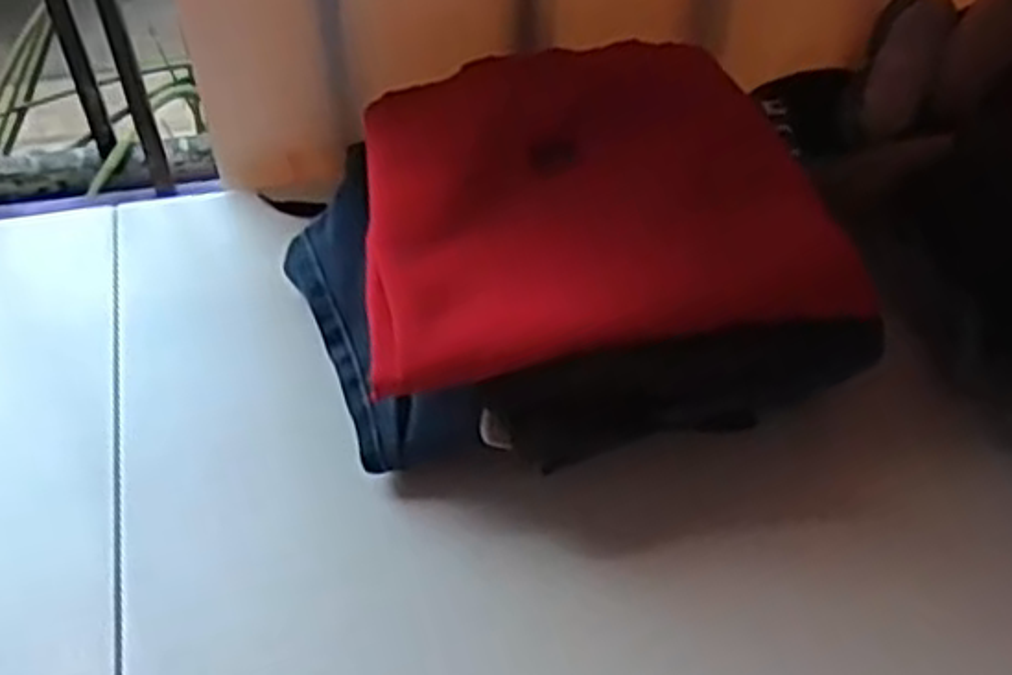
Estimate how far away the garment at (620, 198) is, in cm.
55.9
